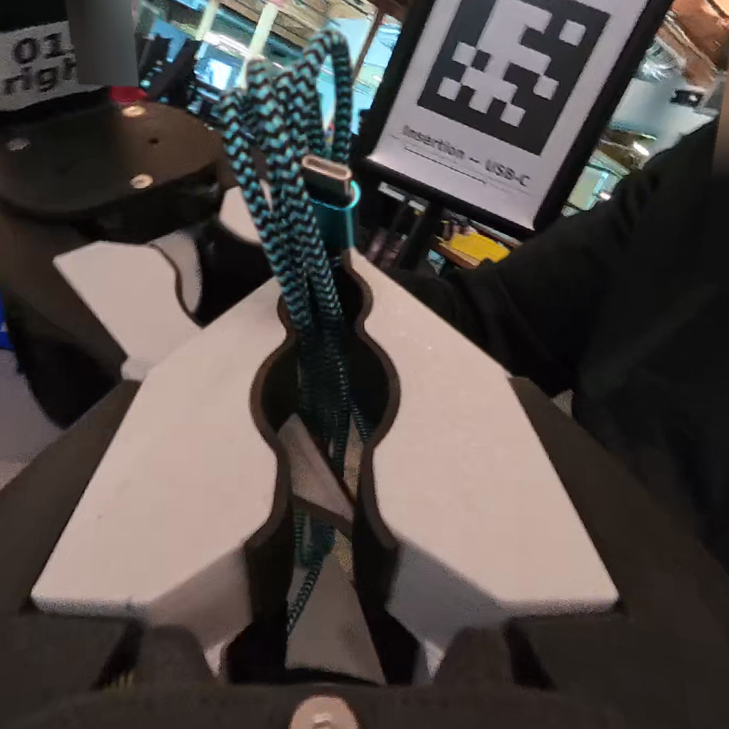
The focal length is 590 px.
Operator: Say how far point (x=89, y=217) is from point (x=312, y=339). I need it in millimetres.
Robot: 87 millimetres
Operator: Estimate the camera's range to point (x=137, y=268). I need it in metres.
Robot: 0.153 metres
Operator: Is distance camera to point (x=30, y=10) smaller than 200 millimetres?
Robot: yes
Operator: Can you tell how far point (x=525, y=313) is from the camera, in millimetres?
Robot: 452 millimetres
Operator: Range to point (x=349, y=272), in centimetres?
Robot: 12.0 centimetres
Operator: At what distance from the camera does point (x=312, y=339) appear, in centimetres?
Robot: 12.1 centimetres
